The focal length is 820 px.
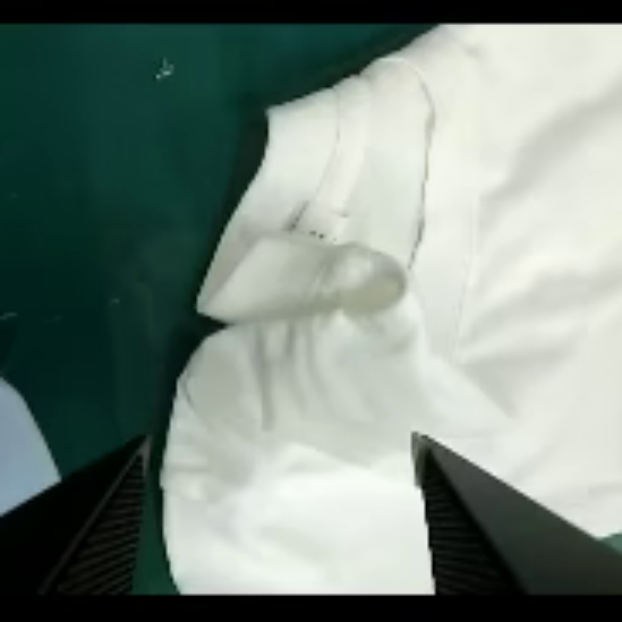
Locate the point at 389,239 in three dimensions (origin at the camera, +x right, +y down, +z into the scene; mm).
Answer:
(30, -27, 315)

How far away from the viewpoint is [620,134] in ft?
1.287

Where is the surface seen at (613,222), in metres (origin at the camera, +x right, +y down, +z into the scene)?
(0.146, -0.043, 0.398)

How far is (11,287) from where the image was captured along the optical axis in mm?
236

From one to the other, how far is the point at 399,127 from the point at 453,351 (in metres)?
0.095

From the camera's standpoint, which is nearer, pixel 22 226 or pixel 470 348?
pixel 22 226

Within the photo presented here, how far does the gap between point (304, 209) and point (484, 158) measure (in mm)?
93

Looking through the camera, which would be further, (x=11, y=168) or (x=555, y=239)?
(x=555, y=239)

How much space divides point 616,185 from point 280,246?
7.89 inches

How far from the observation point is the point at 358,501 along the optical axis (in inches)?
12.34

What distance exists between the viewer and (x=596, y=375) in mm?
401

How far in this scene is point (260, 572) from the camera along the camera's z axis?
292 millimetres

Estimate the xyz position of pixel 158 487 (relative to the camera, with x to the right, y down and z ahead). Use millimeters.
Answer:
(-51, 60, 273)

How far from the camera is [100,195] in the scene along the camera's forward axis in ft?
0.819

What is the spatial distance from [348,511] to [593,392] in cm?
15.7

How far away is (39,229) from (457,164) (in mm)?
169

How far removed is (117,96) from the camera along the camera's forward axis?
0.250 meters

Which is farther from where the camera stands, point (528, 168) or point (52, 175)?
point (528, 168)

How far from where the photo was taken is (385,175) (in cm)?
31.0

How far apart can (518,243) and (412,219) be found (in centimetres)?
6.3

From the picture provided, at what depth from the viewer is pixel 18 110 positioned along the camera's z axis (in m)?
0.233
